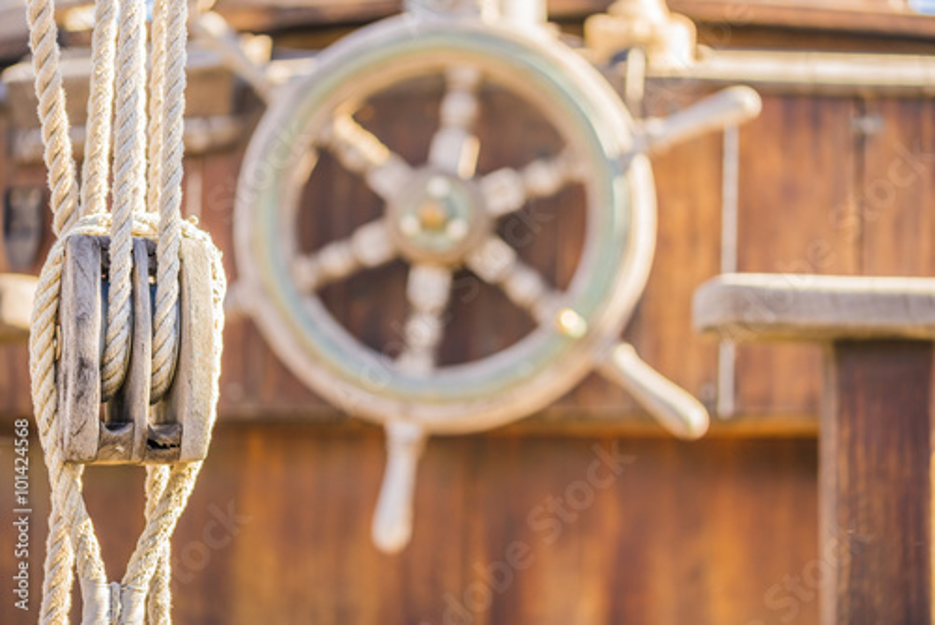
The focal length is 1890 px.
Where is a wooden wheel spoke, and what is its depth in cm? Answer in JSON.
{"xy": [457, 124], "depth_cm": 279.7}
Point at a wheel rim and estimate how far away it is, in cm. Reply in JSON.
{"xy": [509, 365], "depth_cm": 272.6}
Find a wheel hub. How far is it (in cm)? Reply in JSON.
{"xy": [438, 218], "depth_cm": 275.2}
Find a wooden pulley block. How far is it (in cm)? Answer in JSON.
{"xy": [133, 399], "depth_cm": 170.9}
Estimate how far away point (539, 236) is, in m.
2.837
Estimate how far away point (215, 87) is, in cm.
291.7
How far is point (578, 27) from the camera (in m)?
3.156
